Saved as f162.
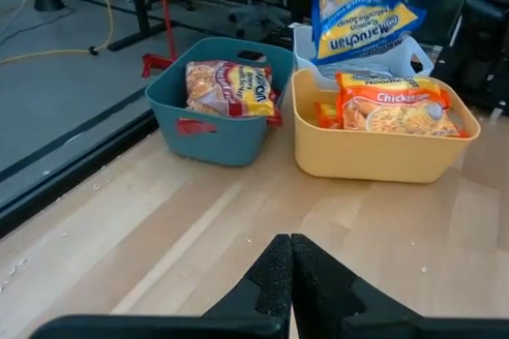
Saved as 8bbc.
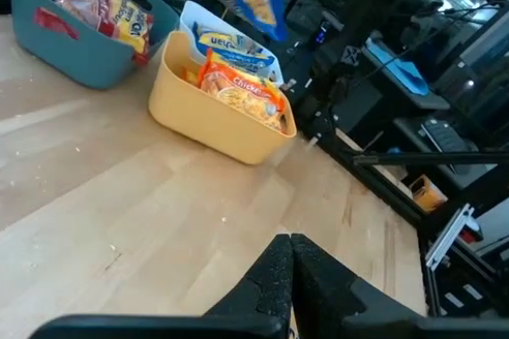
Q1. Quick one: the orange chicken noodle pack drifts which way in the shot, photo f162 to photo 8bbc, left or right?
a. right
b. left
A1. b.

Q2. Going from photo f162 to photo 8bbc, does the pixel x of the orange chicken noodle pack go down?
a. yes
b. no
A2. a.

